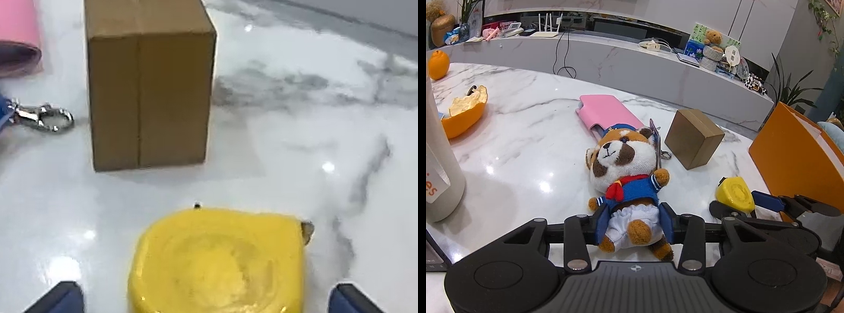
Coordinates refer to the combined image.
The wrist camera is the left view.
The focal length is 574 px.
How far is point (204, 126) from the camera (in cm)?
20.8
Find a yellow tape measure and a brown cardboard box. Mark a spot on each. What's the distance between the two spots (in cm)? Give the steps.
Yellow tape measure: pixel (220, 293), depth ≈ 15.1 cm
Brown cardboard box: pixel (147, 64), depth ≈ 18.5 cm
Difference in the image plane ≈ 7.0 cm
Depth difference = 18.5 - 15.1 = 3.4 cm
Total distance = sqrt(difference in the image plane^2 + depth difference^2) = sqrt(7.0^2 + 3.4^2) = 7.8 cm
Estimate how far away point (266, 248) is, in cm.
16.4
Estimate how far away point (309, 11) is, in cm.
124.2
